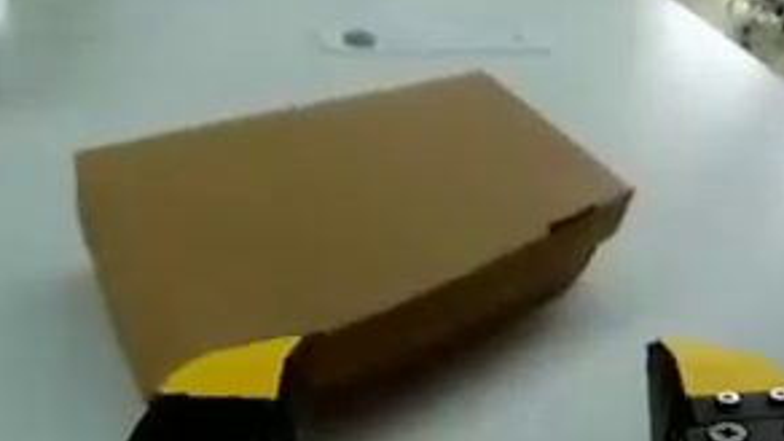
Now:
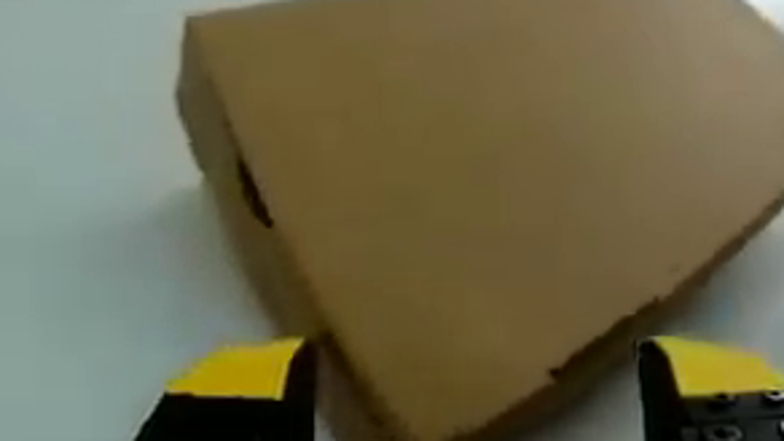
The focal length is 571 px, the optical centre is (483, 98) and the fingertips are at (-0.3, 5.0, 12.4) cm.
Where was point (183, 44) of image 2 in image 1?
[76, 172]
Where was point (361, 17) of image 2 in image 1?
[234, 147]
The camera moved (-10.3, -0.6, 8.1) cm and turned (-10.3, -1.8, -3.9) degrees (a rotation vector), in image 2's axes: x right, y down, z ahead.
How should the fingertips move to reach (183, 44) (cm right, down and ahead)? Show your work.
In image 1: (76, 172)
Lens distortion: too large to triangulate
Depth by eye ≈ 17.7 cm
Right of the camera ≈ -10.4 cm
Down from the camera ≈ -1.9 cm
From the fingertips = (right, down, depth) - fingertips = (-10.4, -1.9, 17.7) - (-0.3, 5.0, 12.4) = (-10.1, -6.9, 5.3) cm
Between the fingers? no
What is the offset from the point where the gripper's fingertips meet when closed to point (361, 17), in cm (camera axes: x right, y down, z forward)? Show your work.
In image 1: (234, 147)
Lens distortion: too large to triangulate
Depth by eye ≈ 19.9 cm
Right of the camera ≈ -4.4 cm
Down from the camera ≈ -2.9 cm
From the fingertips = (right, down, depth) - fingertips = (-4.4, -2.9, 19.9) - (-0.3, 5.0, 12.4) = (-4.1, -7.9, 7.5) cm
Between the fingers? no
